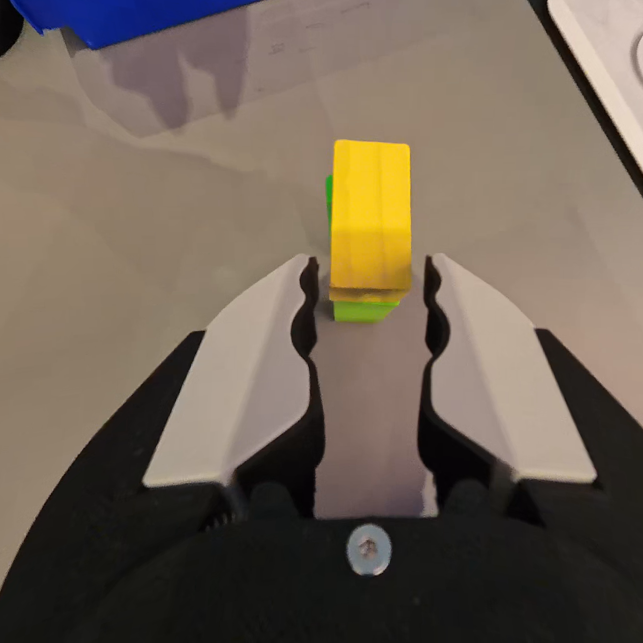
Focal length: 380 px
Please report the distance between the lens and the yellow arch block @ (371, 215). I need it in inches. 5.6 inches
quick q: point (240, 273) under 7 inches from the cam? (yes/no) No
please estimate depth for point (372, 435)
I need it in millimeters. 250 millimeters
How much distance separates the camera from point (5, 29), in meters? 0.283 meters
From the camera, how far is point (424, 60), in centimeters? 27.8 centimeters
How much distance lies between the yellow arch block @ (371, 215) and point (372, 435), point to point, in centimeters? 15.6 centimeters
